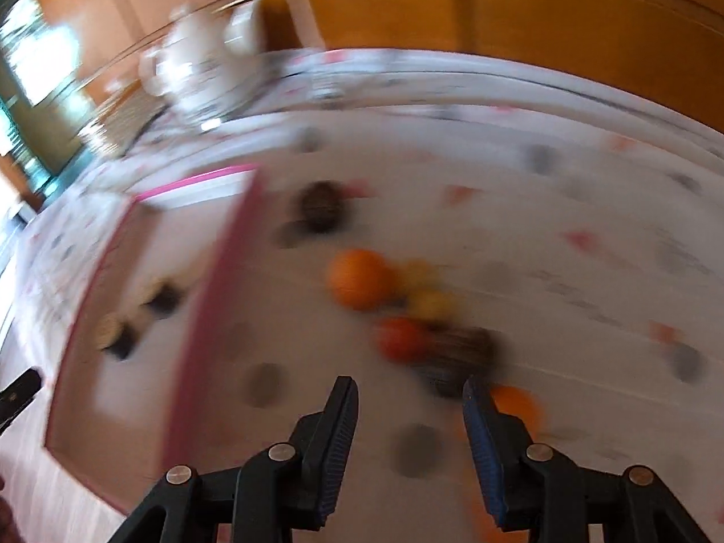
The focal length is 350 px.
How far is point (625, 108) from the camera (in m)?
0.29
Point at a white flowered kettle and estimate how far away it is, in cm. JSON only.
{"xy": [209, 67], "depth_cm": 32.5}
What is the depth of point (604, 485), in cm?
6.5
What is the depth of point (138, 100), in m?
0.44
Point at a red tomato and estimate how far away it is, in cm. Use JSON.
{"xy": [403, 340], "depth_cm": 18.6}
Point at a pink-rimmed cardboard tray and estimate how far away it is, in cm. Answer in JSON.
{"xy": [120, 422], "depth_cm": 19.1}
